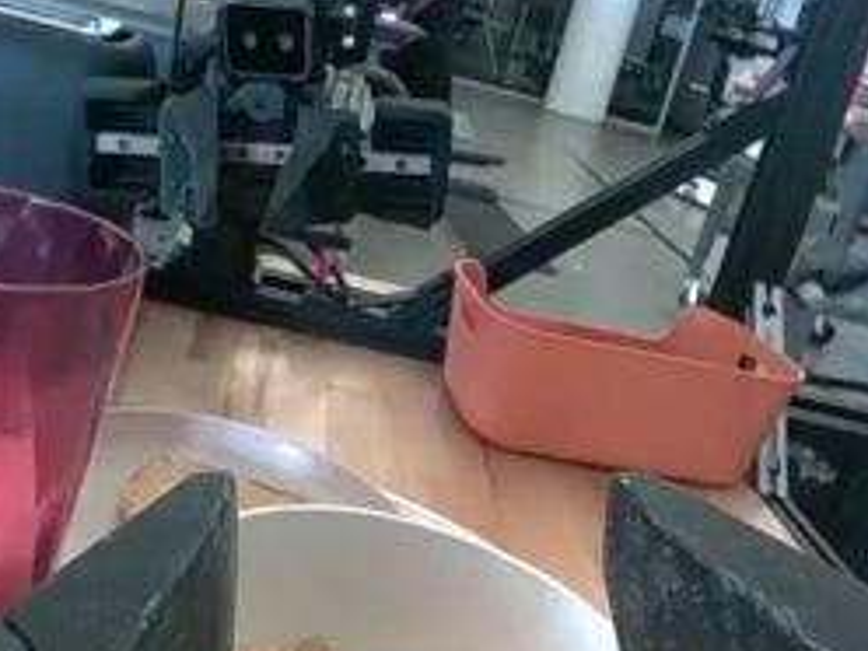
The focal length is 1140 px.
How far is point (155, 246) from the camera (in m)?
0.780
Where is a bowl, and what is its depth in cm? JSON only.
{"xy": [446, 624], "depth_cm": 37.4}
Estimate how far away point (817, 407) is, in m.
0.844
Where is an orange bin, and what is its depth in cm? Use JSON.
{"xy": [579, 393], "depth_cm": 64.5}
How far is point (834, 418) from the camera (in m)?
0.820
